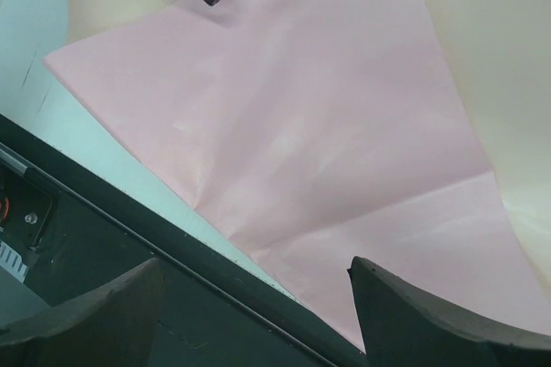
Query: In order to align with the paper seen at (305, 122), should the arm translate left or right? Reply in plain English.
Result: Confirmed: right.
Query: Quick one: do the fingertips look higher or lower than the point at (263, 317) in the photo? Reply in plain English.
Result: The fingertips are higher in the photo.
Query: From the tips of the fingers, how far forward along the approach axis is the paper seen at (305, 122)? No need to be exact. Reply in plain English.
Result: Roughly 207 mm.
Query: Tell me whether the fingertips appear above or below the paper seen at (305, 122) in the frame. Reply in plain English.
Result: In the frame, the fingertips are below the paper seen at (305, 122).
